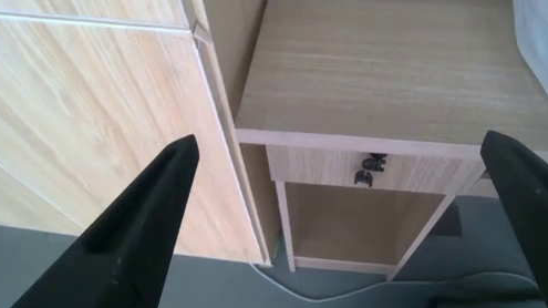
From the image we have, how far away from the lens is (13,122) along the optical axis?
1.820 ft

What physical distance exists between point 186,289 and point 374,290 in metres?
0.513

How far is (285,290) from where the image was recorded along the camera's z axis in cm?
99.8

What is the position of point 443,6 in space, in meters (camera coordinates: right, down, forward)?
(0.250, -0.218, 0.533)

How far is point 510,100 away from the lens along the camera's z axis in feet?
1.394

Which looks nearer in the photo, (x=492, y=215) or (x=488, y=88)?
(x=488, y=88)

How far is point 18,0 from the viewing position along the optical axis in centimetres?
36.4

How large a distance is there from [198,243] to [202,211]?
0.644 ft

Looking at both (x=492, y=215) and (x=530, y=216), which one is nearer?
(x=530, y=216)

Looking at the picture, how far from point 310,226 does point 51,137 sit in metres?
0.611

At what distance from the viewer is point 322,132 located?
1.356ft

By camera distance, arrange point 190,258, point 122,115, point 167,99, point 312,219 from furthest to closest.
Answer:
point 190,258, point 312,219, point 122,115, point 167,99

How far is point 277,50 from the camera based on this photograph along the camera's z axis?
1.621 feet

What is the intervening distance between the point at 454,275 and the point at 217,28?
0.939 meters

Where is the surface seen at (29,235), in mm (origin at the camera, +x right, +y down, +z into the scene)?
(-751, 252, 1187)

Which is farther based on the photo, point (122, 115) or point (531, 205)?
point (122, 115)

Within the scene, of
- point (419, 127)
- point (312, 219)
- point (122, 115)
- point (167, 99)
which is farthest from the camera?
point (312, 219)

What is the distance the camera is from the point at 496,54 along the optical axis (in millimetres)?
470

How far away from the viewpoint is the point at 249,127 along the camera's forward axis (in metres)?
0.424

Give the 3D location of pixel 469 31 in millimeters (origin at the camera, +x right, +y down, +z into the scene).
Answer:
(272, -170, 498)

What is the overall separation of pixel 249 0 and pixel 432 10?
0.866 ft

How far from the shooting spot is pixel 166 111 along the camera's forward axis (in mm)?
468

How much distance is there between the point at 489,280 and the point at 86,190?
101.7 centimetres
